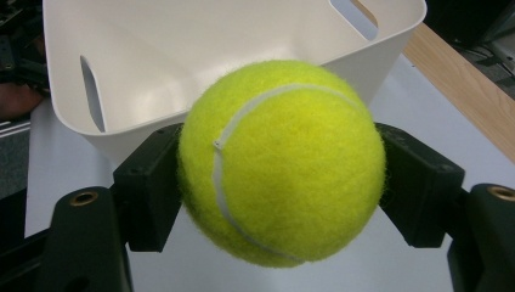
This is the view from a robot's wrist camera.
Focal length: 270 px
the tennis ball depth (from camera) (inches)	3
